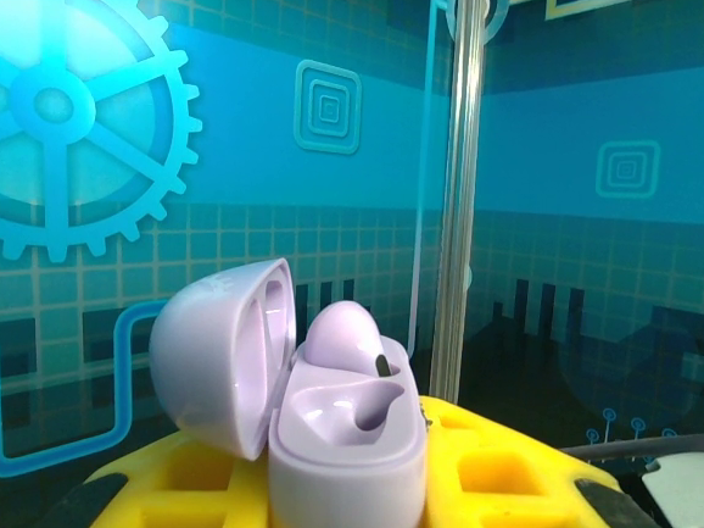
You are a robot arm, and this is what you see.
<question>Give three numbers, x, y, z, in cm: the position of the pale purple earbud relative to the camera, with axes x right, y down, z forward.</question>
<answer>(0.0, 1.4, 7.8)</answer>
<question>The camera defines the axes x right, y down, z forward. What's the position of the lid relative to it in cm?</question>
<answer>(-1.4, 1.0, 5.8)</answer>
